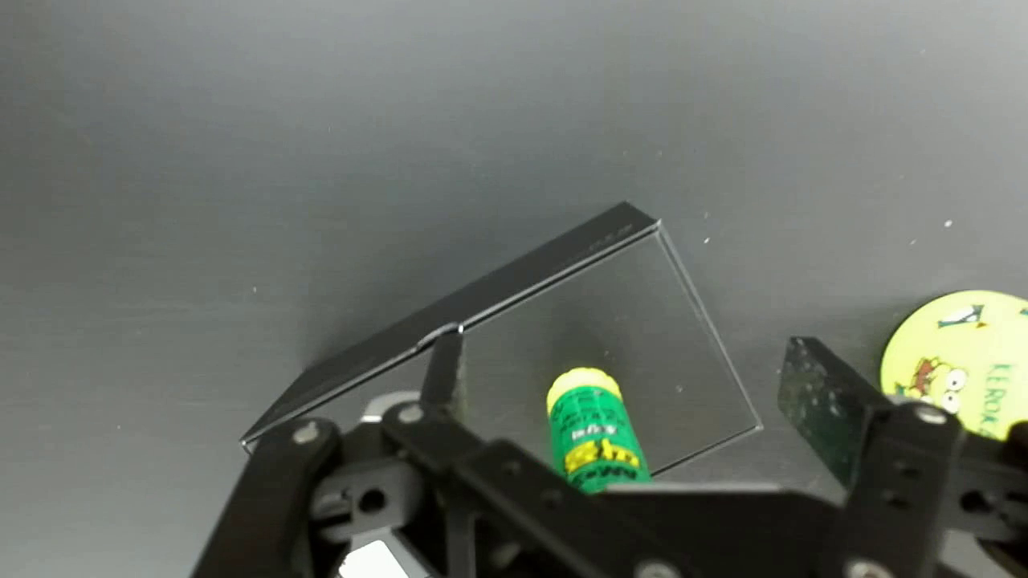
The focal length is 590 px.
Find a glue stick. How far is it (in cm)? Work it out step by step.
Position in the image: (595, 433)
Endpoints: (551, 437), (630, 420)
Size in pixels = √((630 - 551)² + (437 - 420)²) = 81 px
Real size ≈ 3.0 cm
Depth = focal length · real size / size in pixels = 590 · 3.0 / 81 = 21.9 cm
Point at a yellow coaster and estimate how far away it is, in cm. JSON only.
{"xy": [956, 361], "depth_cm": 27.0}
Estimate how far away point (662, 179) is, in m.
0.299
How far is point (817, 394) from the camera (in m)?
0.142
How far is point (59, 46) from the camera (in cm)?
28.7
